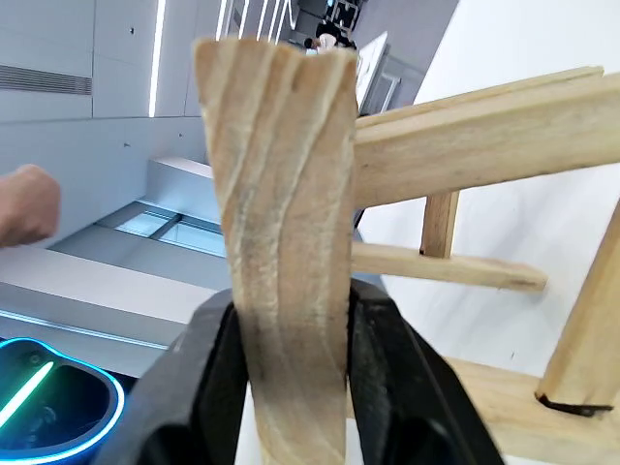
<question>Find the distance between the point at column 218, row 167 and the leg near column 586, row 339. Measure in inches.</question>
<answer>4.9 inches</answer>
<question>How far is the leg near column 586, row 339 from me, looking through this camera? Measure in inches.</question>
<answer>3.7 inches</answer>
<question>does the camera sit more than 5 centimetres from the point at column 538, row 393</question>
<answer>yes</answer>
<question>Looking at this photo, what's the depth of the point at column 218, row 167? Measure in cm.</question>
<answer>6.8 centimetres</answer>
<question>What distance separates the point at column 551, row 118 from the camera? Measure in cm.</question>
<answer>7.8 centimetres</answer>
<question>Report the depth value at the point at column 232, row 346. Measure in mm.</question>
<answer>70 millimetres</answer>
